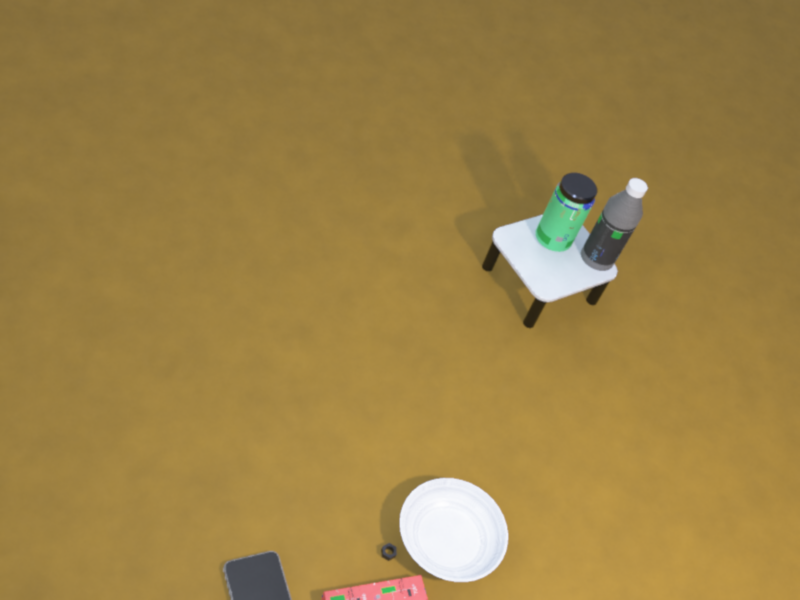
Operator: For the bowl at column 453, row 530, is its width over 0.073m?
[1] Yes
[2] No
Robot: [1]
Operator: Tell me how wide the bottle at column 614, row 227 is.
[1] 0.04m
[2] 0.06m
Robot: [2]
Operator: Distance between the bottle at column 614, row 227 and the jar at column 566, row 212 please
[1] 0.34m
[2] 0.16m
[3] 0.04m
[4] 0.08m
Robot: [4]
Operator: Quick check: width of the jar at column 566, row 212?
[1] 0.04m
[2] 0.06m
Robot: [2]
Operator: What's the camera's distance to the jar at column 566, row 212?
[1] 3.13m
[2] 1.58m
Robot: [2]
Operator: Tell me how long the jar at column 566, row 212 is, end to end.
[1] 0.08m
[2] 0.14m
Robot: [2]
